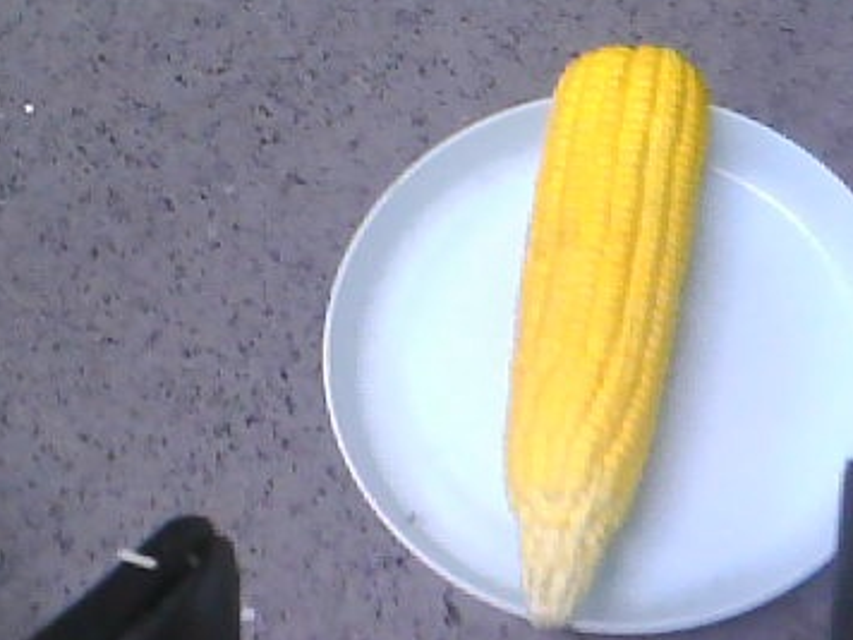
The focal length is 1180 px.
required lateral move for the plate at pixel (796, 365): right
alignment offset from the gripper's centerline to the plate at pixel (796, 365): 0.083 meters right; 0.089 meters down
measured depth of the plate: 0.376 meters
